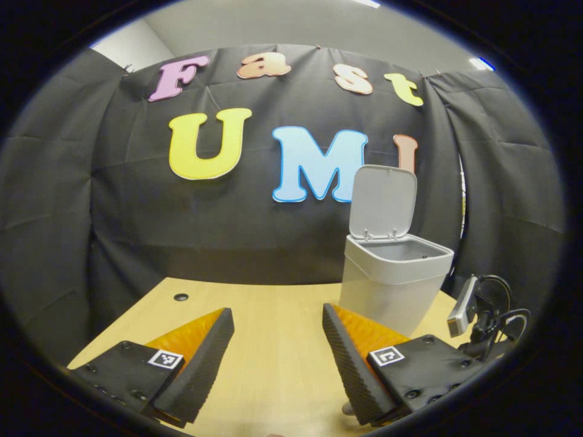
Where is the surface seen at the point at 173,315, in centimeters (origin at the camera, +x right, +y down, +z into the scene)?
(-35.2, 33.6, 43.9)

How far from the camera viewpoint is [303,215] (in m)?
0.708

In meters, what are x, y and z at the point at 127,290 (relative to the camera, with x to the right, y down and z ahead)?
(-0.785, 0.392, 0.623)

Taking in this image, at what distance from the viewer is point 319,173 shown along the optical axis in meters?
0.677

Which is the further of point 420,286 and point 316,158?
point 316,158

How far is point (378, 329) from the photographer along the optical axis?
9.3 centimetres

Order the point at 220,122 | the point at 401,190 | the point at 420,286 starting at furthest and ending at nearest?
the point at 220,122
the point at 401,190
the point at 420,286

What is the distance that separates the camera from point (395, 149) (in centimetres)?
69.1

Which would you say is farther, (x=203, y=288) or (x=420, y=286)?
(x=203, y=288)

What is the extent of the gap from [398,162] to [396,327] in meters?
0.694

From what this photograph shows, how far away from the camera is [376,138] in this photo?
0.679 meters

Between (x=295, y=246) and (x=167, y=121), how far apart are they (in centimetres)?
76.4

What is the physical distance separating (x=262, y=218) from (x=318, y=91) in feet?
2.084

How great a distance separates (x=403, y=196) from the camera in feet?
1.566

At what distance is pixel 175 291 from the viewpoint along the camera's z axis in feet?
1.911

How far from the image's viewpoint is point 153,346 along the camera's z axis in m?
0.060

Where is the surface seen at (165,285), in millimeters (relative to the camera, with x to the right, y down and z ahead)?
(-498, 304, 613)

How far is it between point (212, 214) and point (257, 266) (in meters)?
0.280

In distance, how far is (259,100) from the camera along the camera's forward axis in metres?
0.619

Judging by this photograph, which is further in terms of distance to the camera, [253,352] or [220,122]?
[220,122]

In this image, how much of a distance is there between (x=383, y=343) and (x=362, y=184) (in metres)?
0.439

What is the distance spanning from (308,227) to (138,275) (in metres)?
0.789

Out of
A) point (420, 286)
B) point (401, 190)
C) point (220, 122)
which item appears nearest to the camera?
point (420, 286)
